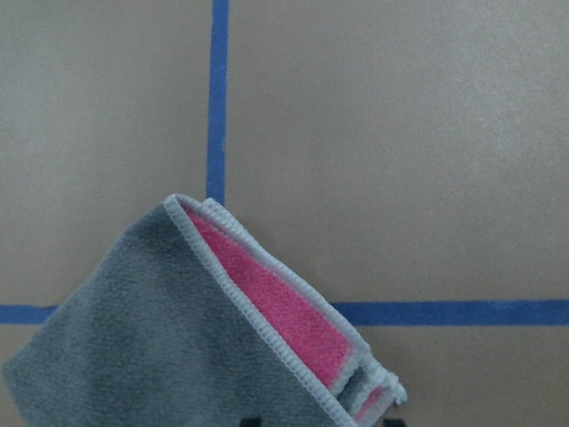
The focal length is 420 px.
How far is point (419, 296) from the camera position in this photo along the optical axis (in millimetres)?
180

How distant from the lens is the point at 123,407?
0.169m

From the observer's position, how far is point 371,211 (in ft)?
0.634

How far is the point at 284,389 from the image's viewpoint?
0.167 metres

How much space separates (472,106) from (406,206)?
0.056 meters

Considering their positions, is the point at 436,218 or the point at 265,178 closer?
the point at 436,218

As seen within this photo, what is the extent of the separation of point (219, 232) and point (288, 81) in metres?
0.089

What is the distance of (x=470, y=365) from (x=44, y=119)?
26.3 centimetres

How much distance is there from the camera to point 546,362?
0.163 metres

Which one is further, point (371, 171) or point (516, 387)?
point (371, 171)

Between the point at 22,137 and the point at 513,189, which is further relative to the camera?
the point at 22,137

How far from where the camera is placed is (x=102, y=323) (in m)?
0.172

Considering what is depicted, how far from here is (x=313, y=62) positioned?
0.718 feet

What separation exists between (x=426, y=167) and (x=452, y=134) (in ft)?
0.066

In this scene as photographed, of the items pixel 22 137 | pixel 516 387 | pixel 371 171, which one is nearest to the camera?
pixel 516 387

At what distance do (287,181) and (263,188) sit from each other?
0.012 metres

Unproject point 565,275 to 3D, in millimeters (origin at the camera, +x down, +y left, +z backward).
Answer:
(25, -113, -168)

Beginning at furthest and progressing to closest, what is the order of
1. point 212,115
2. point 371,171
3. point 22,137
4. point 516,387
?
1. point 22,137
2. point 212,115
3. point 371,171
4. point 516,387

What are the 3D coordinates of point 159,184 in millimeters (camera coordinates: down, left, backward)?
(-15, 66, -223)

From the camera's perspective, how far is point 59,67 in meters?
0.260

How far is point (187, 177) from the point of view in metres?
0.220

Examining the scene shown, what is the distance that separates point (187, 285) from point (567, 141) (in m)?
0.175

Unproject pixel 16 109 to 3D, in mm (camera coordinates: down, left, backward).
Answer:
(-64, 166, -260)
